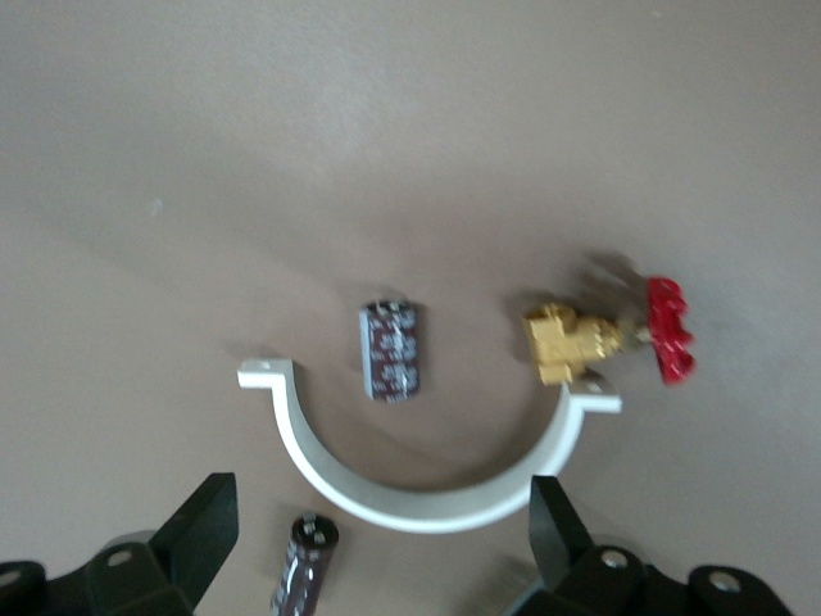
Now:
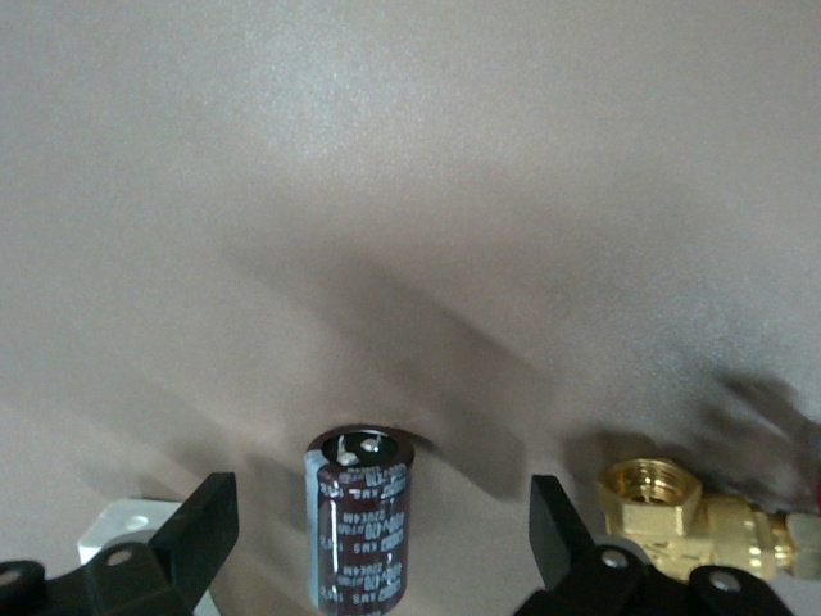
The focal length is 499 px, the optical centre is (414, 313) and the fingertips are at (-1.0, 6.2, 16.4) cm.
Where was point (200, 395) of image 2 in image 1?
[296, 290]
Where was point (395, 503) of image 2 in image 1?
[410, 333]
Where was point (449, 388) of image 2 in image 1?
[438, 275]
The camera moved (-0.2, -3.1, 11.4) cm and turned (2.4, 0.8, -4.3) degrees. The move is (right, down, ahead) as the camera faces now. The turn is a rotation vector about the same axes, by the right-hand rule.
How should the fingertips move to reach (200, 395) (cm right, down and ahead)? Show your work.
Same point in image 1: (296, 290)
Lens distortion: small
With the camera's turn undone = (296, 290) rotated by (-2.4, -0.8, 4.3) degrees = (290, 302)
Disparity in y = 302 - 395 = -93 px
Pixels from centre = 302 - 313 = -11 px
Depth = (focal length × move down - pixels from centre × move ahead) / disparity = (499 × (-3.1) - (-11) × 11.4) / (-93) = (-1546.9 - (-125.4)) / (-93) = -1421.5 / (-93) = 15.3 cm
Right of the camera = (x - centre x) × depth / focal length = (200 - 414) × 15.3 / 499 = -6.6 cm
Down from the camera = (y - centre y) × depth / focal length = (395 - 313) × 15.3 / 499 = 2.5 cm
Offset = (right, down, depth) - fingertips = (-6.6, 2.5, 15.3) - (-1.0, 6.2, 16.4) = (-5.6, -3.7, -1.1) cm
Is that point where the fingertips would close? no
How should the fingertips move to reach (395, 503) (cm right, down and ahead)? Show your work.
Same point in image 1: (410, 333)
Lens distortion: small
With the camera's turn undone = (410, 333) rotated by (-2.4, -0.8, 4.3) degrees = (401, 353)
Disparity in y = 353 - 503 = -150 px
Pixels from centre = 353 - 313 = 40 px
Depth = (focal length × move down - pixels from centre × move ahead) / disparity = (499 × (-3.1) - 40 × 11.4) / (-150) = (-1546.9 - 456) / (-150) = -2002.9 / (-150) = 13.4 cm
Right of the camera = (x - centre x) × depth / focal length = (395 - 414) × 13.4 / 499 = -0.5 cm
Down from the camera = (y - centre y) × depth / focal length = (503 - 313) × 13.4 / 499 = 5.1 cm
Offset = (right, down, depth) - fingertips = (-0.5, 5.1, 13.4) - (-1.0, 6.2, 16.4) = (0.5, -1.1, -3.0) cm
Is that point where the fingertips would close? maybe
